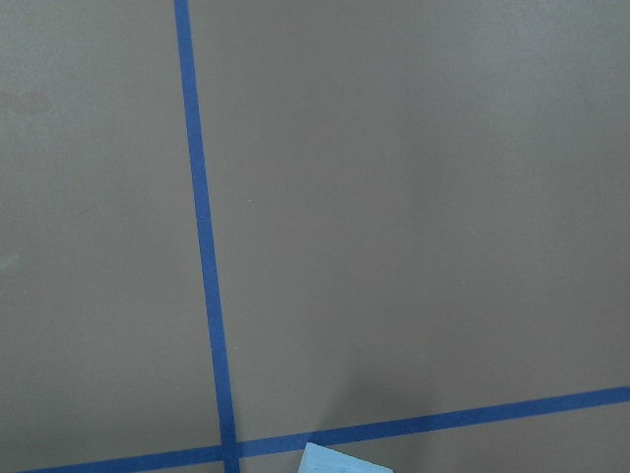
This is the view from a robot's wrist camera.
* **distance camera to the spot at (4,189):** 32 cm.
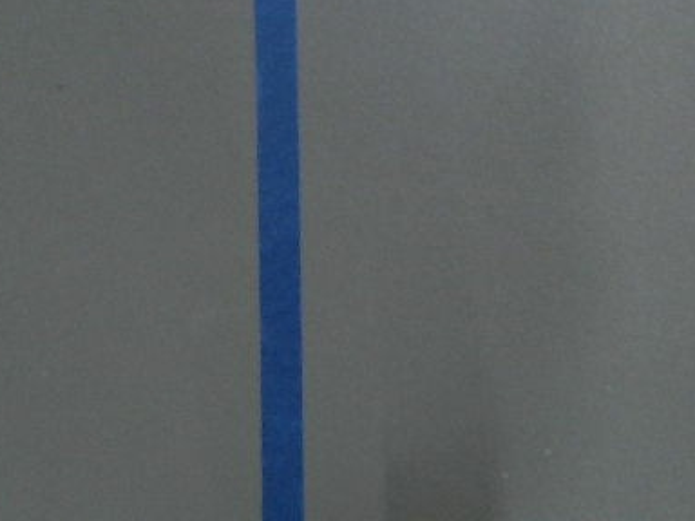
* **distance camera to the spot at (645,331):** 20 cm.
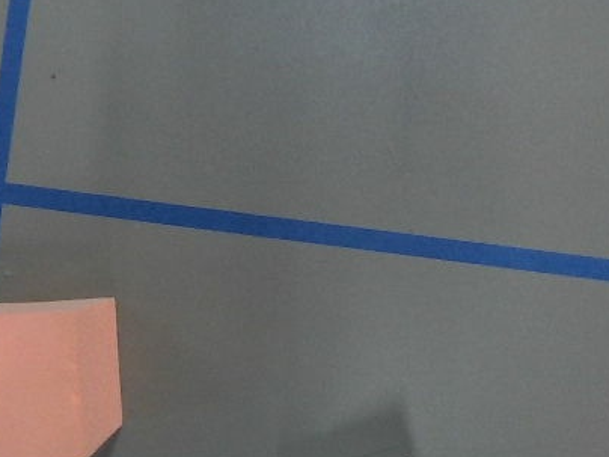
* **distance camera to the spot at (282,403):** 32 cm.
